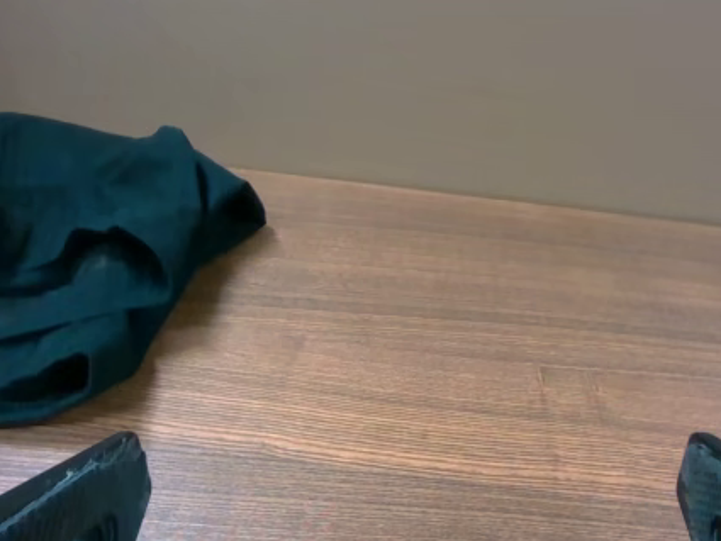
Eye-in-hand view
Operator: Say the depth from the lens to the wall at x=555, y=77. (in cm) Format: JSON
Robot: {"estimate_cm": 52.5}
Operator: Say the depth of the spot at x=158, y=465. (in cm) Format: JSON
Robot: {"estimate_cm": 29.4}
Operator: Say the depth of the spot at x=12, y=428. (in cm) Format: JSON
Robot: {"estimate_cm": 31.1}
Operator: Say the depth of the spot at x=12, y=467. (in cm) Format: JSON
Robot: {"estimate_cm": 29.1}
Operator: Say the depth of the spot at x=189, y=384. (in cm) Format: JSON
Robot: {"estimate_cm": 34.4}
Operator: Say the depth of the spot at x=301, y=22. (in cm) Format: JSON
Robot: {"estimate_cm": 53.4}
